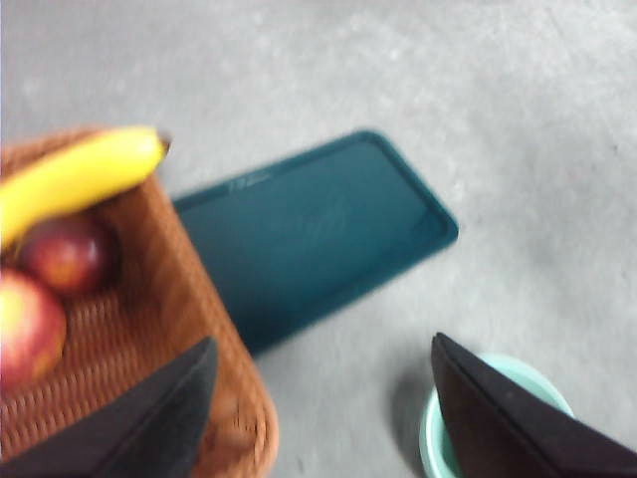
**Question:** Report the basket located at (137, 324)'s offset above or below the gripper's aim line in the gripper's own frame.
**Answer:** For the arm to point straight at the basket located at (137, 324), its up/down shift in gripper coordinates is 11.1 cm down.

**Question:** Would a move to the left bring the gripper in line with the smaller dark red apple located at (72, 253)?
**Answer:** yes

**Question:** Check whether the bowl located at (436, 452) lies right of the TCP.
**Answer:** yes

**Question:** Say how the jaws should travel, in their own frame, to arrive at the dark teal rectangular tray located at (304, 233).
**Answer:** Move the gripper 2.2 cm to the left, 7.3 cm down and 29.7 cm forward.

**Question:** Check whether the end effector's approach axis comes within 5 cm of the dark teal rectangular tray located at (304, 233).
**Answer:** no

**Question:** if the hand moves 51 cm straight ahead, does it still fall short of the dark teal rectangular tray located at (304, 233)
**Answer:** no

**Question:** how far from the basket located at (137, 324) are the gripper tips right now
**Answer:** Around 27.0 cm to the basket located at (137, 324).

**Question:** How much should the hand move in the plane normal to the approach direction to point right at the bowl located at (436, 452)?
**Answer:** To line the gripper up with the bowl located at (436, 452) in its own frame, it should move 8.4 cm to the right and 20.7 cm down.

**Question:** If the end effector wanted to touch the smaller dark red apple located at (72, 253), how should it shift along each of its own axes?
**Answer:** Using the gripper's own axes, the move from the fingertips to the smaller dark red apple located at (72, 253) is 17.0 cm to the left, 4.4 cm down and 17.6 cm forward.

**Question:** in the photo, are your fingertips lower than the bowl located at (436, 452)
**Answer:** No.

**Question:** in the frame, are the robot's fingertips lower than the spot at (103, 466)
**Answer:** No.

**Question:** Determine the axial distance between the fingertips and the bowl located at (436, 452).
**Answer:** Approximately 16.7 cm.

